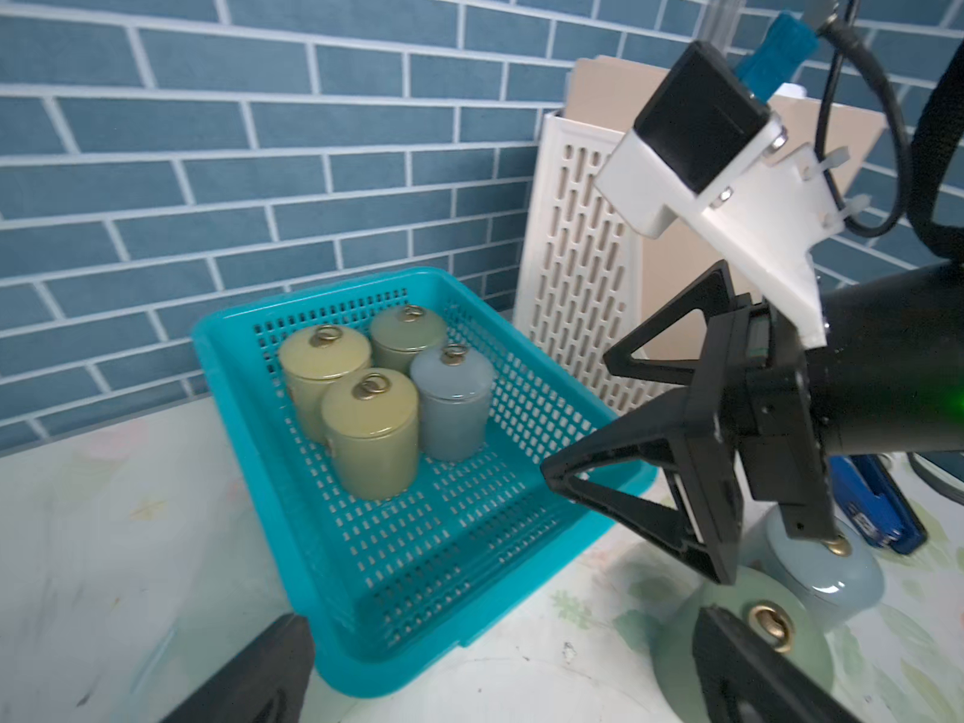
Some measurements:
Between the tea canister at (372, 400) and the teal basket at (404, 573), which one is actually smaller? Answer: The tea canister.
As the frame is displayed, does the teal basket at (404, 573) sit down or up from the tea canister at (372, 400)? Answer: Down.
